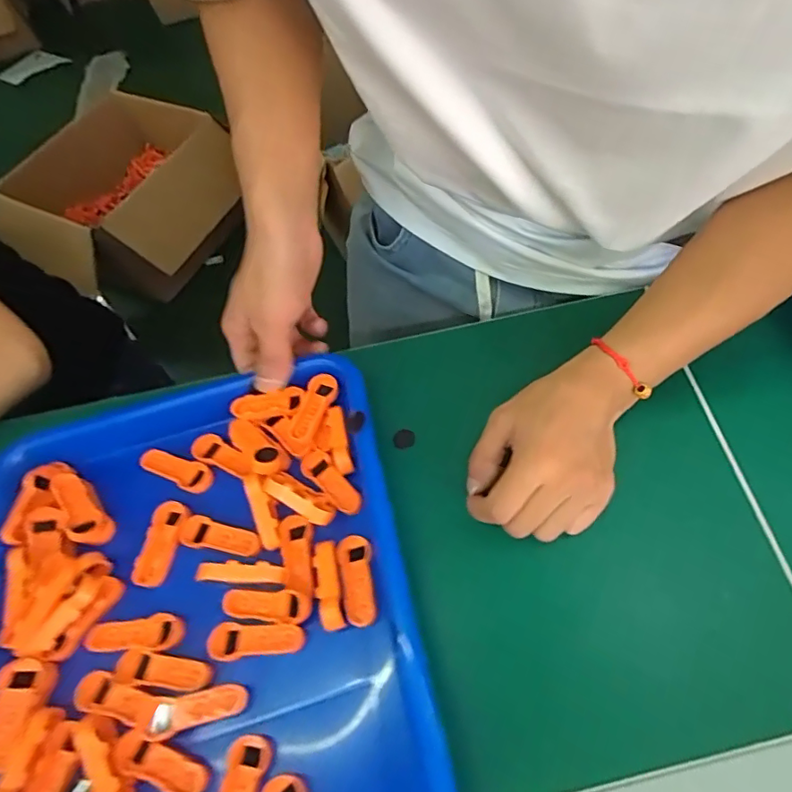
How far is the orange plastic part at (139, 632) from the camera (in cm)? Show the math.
Edge pixels: (89, 633), (184, 633)
Physical size ≈ 5.5 cm
Apparent size = 184 - 89 = 95 px
Focal length ≈ 530 px
Distance = focal length · physical size / apparent size = 530 · 5.5 / 95 = 30.7 cm
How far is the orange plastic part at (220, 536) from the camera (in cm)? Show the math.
Edge pixels: (180, 530), (260, 544)
Physical size ≈ 5.2 cm
Apparent size = √((260 - 180)² + (544 - 530)²) = 81 px
Distance = focal length · physical size / apparent size = 530 · 5.2 / 81 = 34.0 cm
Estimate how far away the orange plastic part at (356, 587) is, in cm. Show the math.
Edge pixels: (352, 535), (361, 627)
Physical size ≈ 5.6 cm
Apparent size = √((361 - 352)² + (627 - 535)²) = 92 px
Distance = focal length · physical size / apparent size = 530 · 5.6 / 92 = 32.3 cm
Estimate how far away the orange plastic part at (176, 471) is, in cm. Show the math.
Edge pixels: (142, 455), (212, 484)
Physical size ≈ 5.2 cm
Apparent size = √((212 - 142)² + (484 - 455)²) = 76 px
Distance = focal length · physical size / apparent size = 530 · 5.2 / 76 = 36.3 cm
